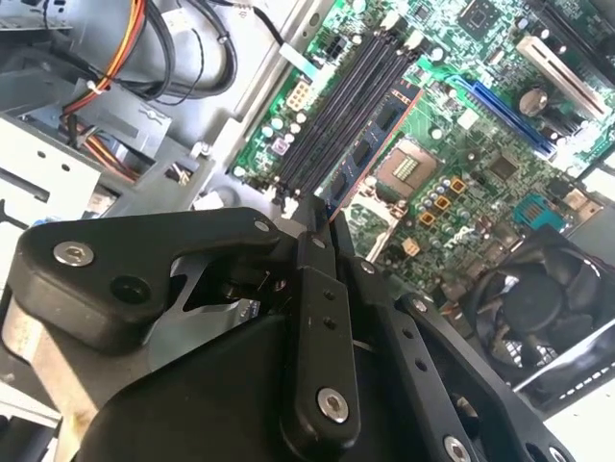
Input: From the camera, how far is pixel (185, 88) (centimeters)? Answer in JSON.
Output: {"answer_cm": 28.2}
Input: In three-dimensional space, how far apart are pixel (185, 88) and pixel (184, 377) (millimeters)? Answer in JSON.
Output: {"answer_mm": 264}
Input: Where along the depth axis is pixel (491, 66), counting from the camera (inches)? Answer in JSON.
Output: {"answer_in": 10.8}
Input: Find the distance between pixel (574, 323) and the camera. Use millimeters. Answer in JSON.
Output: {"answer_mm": 227}
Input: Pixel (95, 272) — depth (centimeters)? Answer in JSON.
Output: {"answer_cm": 6.8}
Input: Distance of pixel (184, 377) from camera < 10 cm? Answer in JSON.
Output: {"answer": true}
